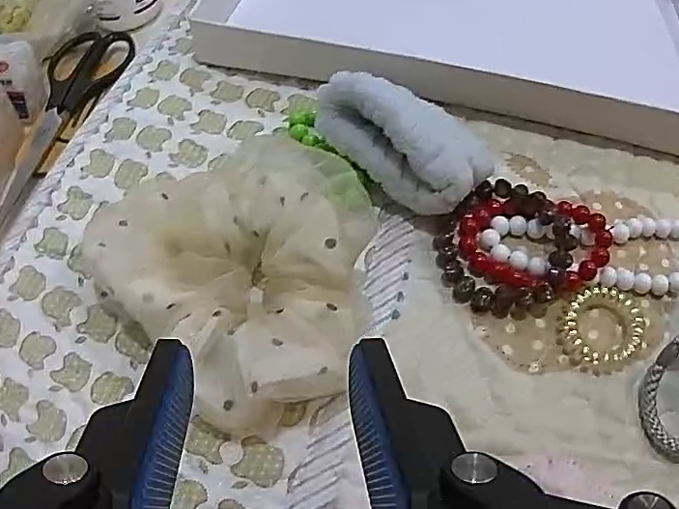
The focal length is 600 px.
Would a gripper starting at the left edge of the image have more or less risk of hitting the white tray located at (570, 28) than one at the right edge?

Less

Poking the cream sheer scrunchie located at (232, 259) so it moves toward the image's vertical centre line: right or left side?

Left

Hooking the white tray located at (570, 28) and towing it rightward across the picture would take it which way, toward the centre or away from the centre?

Away from the centre

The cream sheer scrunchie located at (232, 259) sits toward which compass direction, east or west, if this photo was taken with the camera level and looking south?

East

